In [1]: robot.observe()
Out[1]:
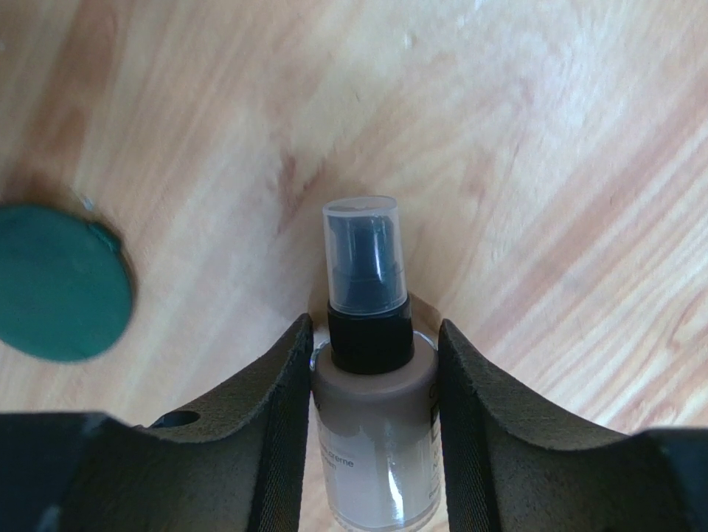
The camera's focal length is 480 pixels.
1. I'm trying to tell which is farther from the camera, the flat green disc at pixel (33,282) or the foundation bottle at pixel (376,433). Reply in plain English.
The flat green disc is the more distant one.
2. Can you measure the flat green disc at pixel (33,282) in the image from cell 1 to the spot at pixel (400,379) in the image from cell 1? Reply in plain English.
They're about 0.11 m apart.
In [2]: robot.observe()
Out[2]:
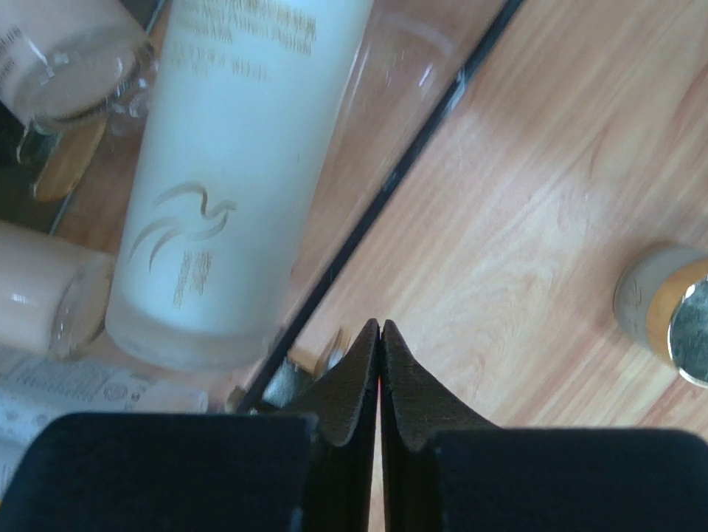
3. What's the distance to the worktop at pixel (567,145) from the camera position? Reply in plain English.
Its depth is about 0.22 m.
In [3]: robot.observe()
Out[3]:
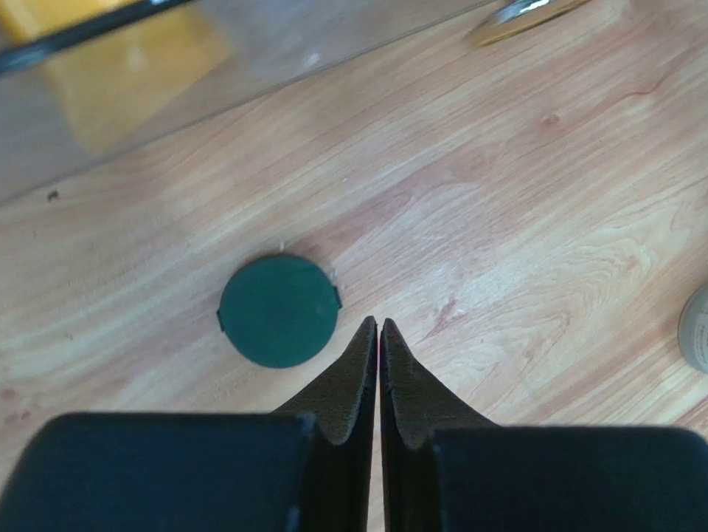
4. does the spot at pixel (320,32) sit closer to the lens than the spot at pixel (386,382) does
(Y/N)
N
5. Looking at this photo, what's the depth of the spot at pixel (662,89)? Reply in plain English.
0.24 m from the camera.
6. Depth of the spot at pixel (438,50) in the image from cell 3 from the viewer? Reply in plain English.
I'd say 0.22 m.
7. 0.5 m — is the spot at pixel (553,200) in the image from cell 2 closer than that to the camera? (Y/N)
Y
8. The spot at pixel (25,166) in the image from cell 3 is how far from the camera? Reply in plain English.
That's 0.20 m.
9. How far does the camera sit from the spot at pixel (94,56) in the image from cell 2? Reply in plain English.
It's about 0.18 m away.
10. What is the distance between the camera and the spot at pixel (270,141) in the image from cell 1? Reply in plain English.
Around 0.14 m.
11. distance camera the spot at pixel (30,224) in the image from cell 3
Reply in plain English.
About 0.20 m.
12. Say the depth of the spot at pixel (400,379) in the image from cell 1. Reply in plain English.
0.12 m.
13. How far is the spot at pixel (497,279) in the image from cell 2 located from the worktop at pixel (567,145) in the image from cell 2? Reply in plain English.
Approximately 0.07 m.
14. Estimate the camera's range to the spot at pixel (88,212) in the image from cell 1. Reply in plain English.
0.15 m, roughly.
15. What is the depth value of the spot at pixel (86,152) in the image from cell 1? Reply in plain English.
That's 0.14 m.
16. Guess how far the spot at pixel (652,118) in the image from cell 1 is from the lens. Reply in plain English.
It's about 0.13 m away.
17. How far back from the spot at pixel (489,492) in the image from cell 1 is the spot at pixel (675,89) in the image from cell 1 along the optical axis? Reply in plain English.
The gap is 0.06 m.
